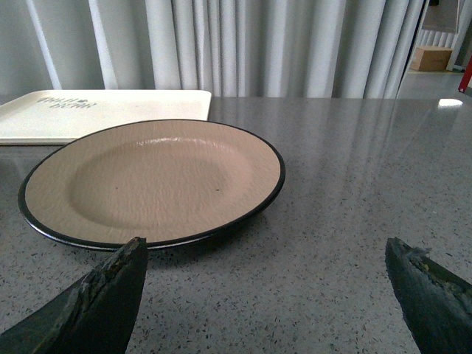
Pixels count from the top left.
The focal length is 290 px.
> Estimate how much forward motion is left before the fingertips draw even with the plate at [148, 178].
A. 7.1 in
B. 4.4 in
A. 7.1 in
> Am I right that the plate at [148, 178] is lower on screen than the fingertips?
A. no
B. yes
A. no
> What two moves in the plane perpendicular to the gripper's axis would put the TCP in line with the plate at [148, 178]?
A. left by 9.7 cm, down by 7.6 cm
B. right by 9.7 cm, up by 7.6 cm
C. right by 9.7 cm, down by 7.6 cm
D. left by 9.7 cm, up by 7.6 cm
A. left by 9.7 cm, down by 7.6 cm
